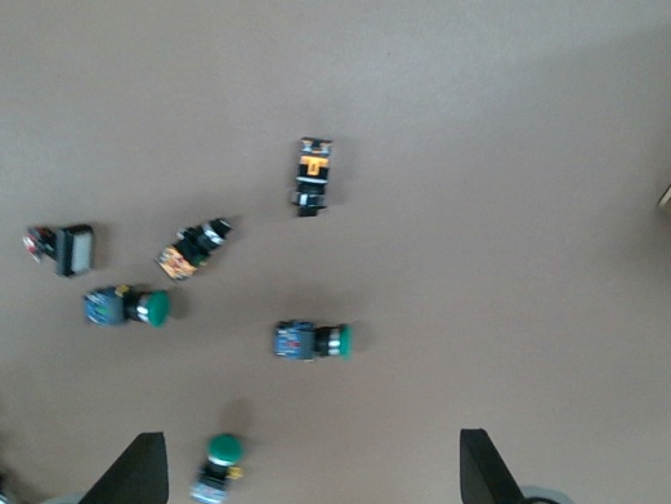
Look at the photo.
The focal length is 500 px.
Seen from the camera, the scattered green push-buttons at (313,339) lies at a depth of 20.7 inches.
Pixel (648,334) lies at roughly 21.3 inches from the camera.
The z-distance from the camera to pixel (40,108) is 19.6 inches.
In the real scene, pixel (497,87) and the scattered green push-buttons at (313,339) are separated by 12.4 inches, point to point.
The distance between the lens and pixel (408,297) is 21.1 inches.
